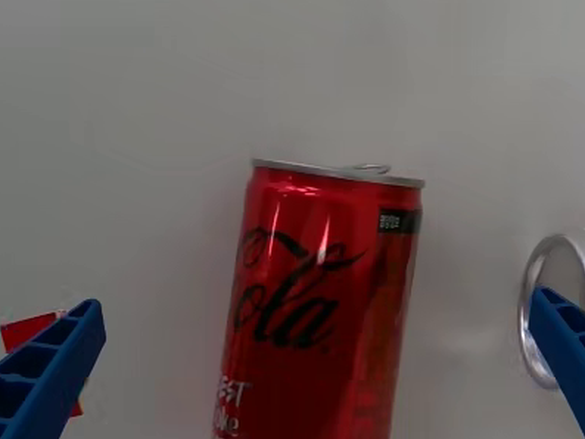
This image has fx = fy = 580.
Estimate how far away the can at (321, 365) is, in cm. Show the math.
Physical size ≈ 4.8 cm
Edge pixels: (223, 352), (396, 376)
Size in pixels = √((396 − 223)² + (376 − 352)²) = 175 px
Distance = focal length × physical size / size in pixels = 580 × 4.8 / 175 = 15.9 cm
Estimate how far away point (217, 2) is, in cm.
20.0
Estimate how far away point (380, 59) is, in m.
0.203
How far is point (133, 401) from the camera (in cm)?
19.5
